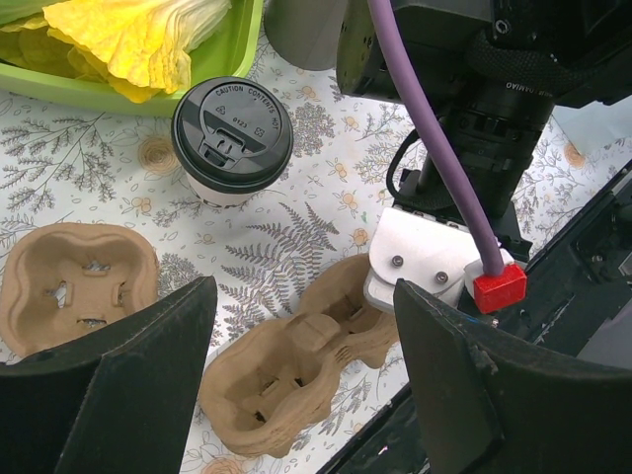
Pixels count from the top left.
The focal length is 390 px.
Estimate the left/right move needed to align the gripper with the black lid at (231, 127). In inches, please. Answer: 2.2 in to the left
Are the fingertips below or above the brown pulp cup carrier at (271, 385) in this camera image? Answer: above
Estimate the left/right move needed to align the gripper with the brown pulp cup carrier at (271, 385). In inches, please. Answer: 1.2 in to the left
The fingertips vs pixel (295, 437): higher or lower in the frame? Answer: higher
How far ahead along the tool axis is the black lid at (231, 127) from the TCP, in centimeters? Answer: 15.8 cm
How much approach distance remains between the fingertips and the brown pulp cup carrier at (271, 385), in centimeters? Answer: 3.7 cm
